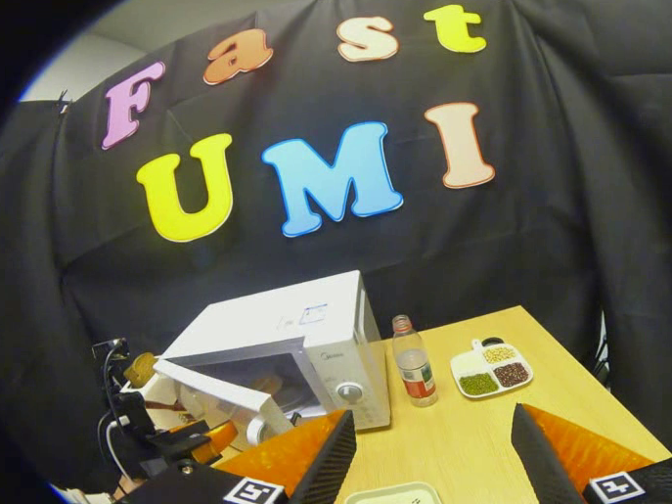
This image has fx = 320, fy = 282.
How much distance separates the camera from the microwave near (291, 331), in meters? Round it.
0.48 m
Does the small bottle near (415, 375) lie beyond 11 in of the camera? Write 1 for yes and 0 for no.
1
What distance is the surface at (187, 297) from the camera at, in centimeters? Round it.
90 cm
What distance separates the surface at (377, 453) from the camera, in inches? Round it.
17 in
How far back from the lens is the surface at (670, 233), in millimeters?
382 mm
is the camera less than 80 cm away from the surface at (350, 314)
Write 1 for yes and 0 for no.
1
